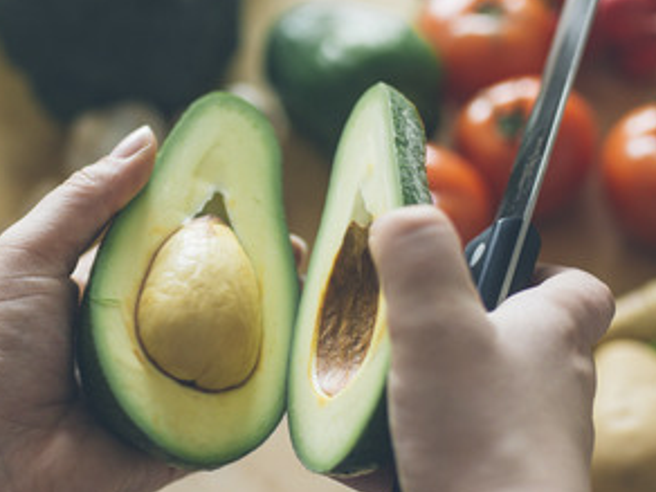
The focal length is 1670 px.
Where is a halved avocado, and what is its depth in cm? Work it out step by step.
Position in the image: (351, 290)
Endpoints: (324, 470), (383, 84)
Span in pixels = √((383 - 324)² + (470 - 84)²) = 390 px
True span ≈ 11.9 cm
Distance from the camera = focal length · true span / span in pixels = 1670 · 11.9 / 390 = 51.0 cm
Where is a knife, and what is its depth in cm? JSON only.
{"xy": [524, 178], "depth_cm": 51.6}
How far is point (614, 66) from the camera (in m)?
0.780
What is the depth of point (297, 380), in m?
0.512
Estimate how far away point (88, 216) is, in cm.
53.6
